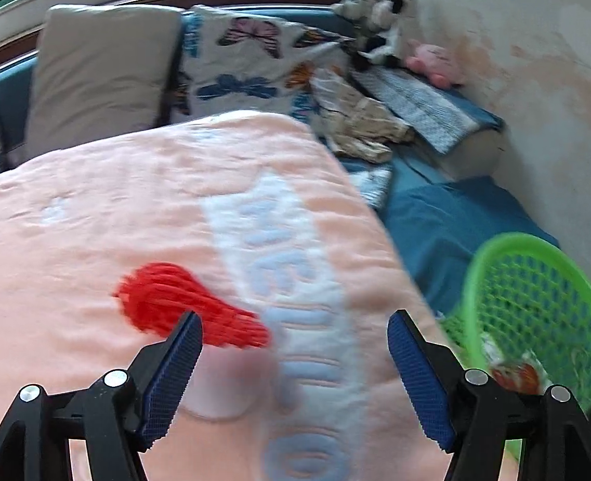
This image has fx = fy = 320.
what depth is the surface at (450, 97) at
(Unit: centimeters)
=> roughly 87.2 cm
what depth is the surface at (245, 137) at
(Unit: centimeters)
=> roughly 40.0 cm
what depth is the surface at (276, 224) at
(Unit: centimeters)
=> roughly 30.3 cm
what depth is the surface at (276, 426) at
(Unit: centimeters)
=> roughly 18.6 cm
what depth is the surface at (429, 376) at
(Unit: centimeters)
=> roughly 8.0 cm
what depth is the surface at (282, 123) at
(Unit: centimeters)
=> roughly 41.9 cm
